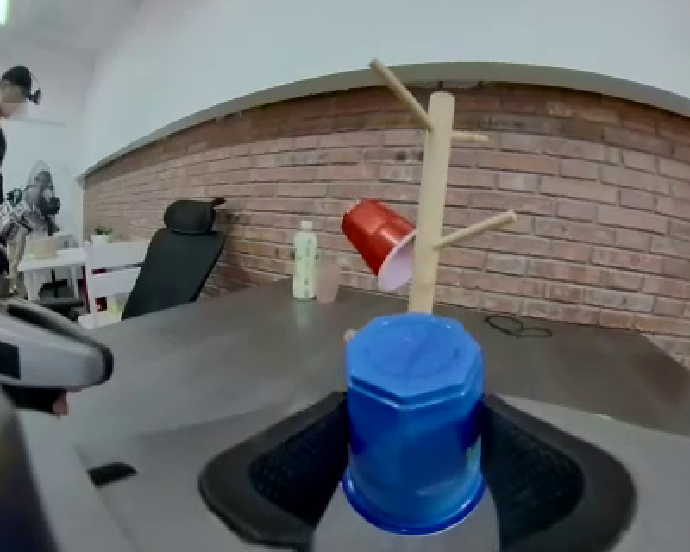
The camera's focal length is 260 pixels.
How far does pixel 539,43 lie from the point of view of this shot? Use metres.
0.386 metres
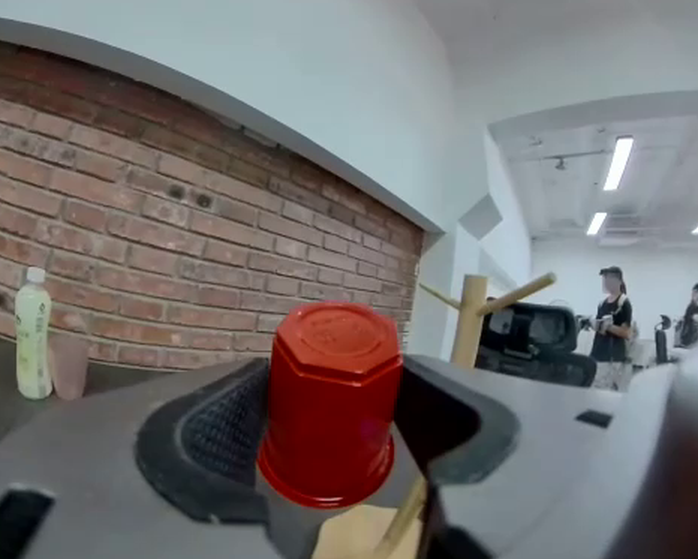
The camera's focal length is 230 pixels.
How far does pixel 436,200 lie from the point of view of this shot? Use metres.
1.038 metres
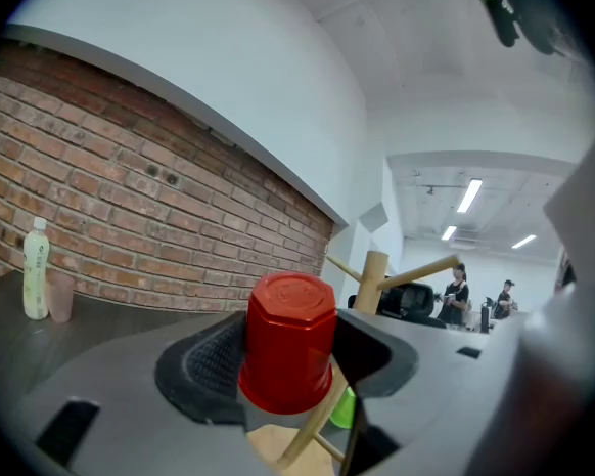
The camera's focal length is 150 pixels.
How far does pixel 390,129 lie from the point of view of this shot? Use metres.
1.219 metres
